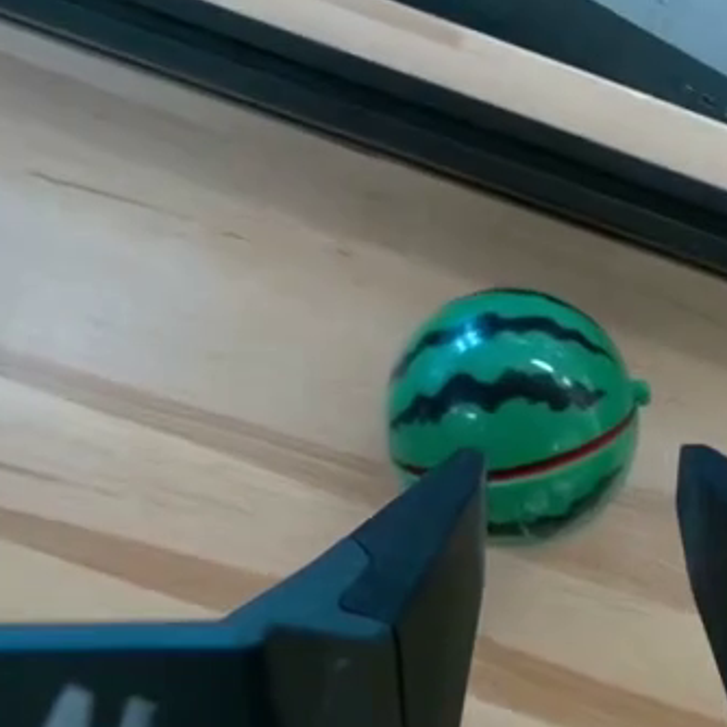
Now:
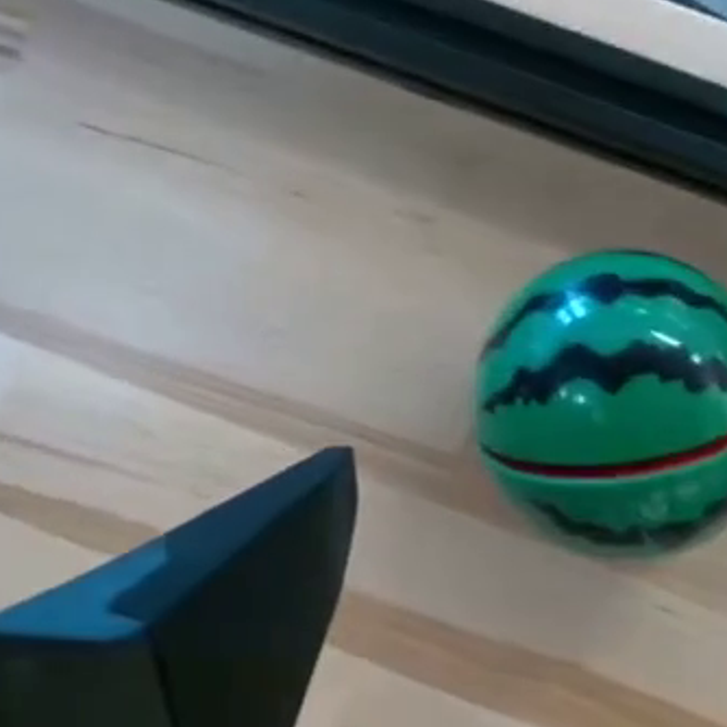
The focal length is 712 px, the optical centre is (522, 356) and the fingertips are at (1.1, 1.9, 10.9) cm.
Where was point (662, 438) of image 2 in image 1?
[536, 447]
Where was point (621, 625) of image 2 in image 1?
[520, 602]
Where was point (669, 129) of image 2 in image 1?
[548, 179]
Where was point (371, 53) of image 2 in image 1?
[288, 112]
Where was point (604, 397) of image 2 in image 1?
[485, 416]
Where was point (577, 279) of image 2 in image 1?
[466, 317]
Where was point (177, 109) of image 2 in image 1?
[119, 159]
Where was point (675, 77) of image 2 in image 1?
[551, 133]
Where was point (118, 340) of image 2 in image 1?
[71, 367]
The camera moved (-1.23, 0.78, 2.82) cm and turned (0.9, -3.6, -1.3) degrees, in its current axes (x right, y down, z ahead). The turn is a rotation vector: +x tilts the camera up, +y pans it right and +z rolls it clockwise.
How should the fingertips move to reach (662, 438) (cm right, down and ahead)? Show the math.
Same point in image 1: (536, 447)
Lens distortion: small
Corrected for the turn = (536, 447) rotated by (-0.9, 3.6, 1.3) degrees = (579, 460)
Shift in x = 579 - 662 = -83 px
Pixels from centre = 579 - 522 = 57 px
Depth = (focal length × move right - pixels from centre × move ahead) / shift = (712 × (-1.23) - 57 × 2.82) / (-83) = (-875.76 - 160.74) / (-83) = -1036.5 / (-83) = 12.5 cm
Right of the camera = (x - centre x) × depth / focal length = (662 - 522) × 12.5 / 712 = 2.5 cm
Down from the camera = (y - centre y) × depth / focal length = (438 - 356) × 12.5 / 712 = 1.4 cm
From the fingertips = (right, down, depth) - fingertips = (2.5, 1.4, 12.5) - (1.1, 1.9, 10.9) = (1.4, -0.5, 1.6) cm
Would closing now pinch that exact spot? no
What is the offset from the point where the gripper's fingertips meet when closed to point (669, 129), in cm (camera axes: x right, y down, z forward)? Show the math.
Same point in image 1: (548, 179)
Lens distortion: small
Corrected for the turn = (548, 179) rotated by (-0.9, 3.6, 1.3) degrees = (597, 191)
Shift in x = 597 - 669 = -72 px
Pixels from centre = 597 - 522 = 75 px
Depth = (focal length × move right - pixels from centre × move ahead) / shift = (712 × (-1.23) - 75 × 2.82) / (-72) = (-875.76 - 211.5) / (-72) = -1087.26 / (-72) = 15.1 cm
Right of the camera = (x - centre x) × depth / focal length = (669 - 522) × 15.1 / 712 = 3.1 cm
Down from the camera = (y - centre y) × depth / focal length = (129 - 356) × 15.1 / 712 = -4.8 cm
From the fingertips = (right, down, depth) - fingertips = (3.1, -4.8, 15.1) - (1.1, 1.9, 10.9) = (2.0, -6.7, 4.2) cm
Would closing now pinch that exact spot? no
